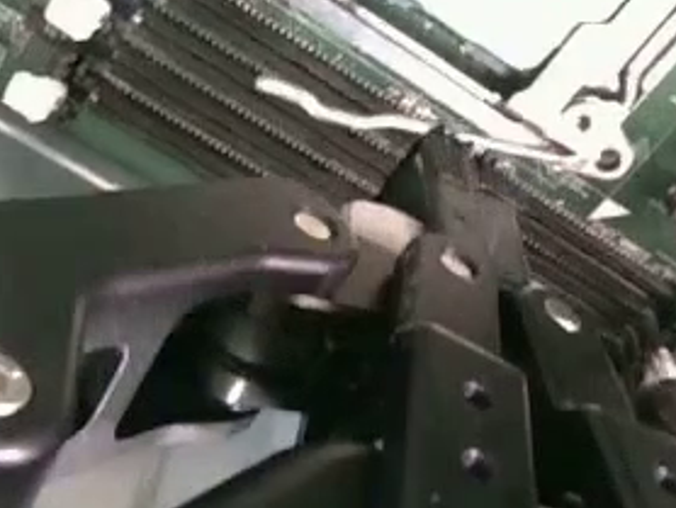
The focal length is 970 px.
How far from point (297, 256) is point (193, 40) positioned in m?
0.10

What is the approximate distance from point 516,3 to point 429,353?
4.13 inches

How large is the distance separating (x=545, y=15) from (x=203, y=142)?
0.251 ft

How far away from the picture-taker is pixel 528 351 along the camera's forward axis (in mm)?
112

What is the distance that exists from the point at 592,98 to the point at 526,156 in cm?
2.0

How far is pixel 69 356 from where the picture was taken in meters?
0.08

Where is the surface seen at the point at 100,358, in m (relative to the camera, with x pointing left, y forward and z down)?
(0.022, 0.092, 0.010)

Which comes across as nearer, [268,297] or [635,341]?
[268,297]

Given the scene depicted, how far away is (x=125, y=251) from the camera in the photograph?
0.298 feet

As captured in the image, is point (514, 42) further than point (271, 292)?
Yes

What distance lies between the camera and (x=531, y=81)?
18.9cm

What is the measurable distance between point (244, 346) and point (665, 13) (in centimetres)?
11.7

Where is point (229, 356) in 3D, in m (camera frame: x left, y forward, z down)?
(0.012, 0.107, 0.011)

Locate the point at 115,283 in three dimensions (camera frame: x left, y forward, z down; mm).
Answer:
(20, 87, 3)

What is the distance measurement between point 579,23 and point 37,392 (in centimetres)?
14.0

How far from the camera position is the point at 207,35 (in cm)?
19.6

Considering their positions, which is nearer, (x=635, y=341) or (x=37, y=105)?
(x=37, y=105)

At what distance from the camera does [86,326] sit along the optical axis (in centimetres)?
8.4

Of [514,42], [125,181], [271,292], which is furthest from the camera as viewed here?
[125,181]

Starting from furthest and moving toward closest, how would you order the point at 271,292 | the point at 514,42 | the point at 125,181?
1. the point at 125,181
2. the point at 514,42
3. the point at 271,292

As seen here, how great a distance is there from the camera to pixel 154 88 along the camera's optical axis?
201 millimetres

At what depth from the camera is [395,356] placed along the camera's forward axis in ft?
0.32

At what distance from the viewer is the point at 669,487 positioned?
3.64 inches
